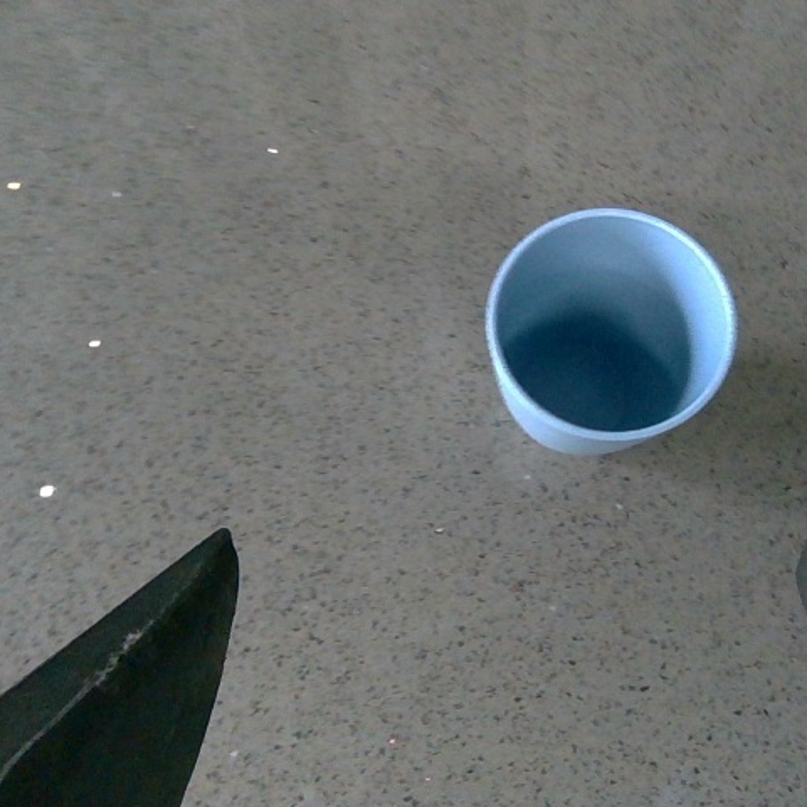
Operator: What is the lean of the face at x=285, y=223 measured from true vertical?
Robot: 90 deg
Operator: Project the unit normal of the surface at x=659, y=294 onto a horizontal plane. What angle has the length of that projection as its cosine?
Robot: 6 deg
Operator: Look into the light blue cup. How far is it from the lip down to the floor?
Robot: 103 mm
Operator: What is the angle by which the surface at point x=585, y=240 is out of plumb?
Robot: 5 deg
